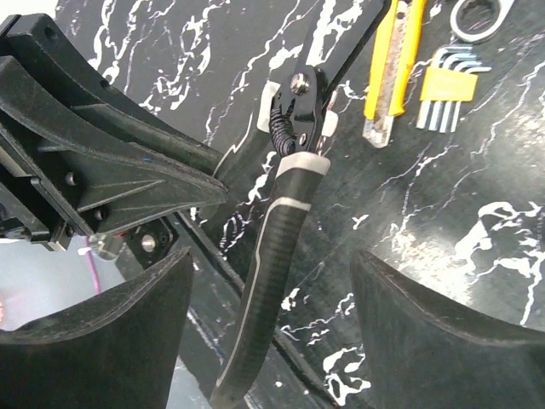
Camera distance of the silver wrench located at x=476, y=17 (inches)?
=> Its depth is about 9.8 inches.
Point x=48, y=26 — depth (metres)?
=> 0.175 metres, roughly.
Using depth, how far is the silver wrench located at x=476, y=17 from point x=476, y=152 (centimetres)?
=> The distance is about 9.1 centimetres.
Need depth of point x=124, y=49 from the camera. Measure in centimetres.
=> Approximately 44.0 centimetres.
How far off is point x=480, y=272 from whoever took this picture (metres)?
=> That's 0.258 metres.
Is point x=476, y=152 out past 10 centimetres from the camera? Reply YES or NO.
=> YES
